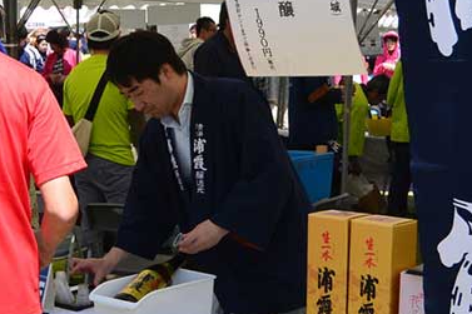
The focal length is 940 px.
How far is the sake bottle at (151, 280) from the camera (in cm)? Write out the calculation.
Endpoints: (115, 296), (184, 261)
Real size ≈ 22.1 cm
Size in the image = √((184 − 115)² + (296 − 261)²) = 77 px
Depth = focal length × real size / size in the image = 940 × 22.1 / 77 = 269.8 cm
